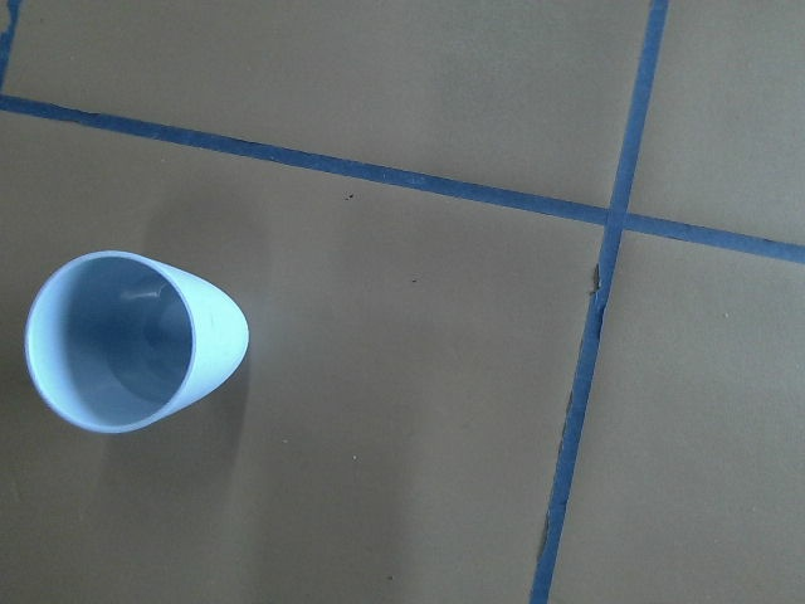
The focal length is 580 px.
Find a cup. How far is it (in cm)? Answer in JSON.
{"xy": [132, 339], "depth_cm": 33.0}
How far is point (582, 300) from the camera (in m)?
0.344
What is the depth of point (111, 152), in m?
0.366
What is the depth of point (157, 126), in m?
0.364
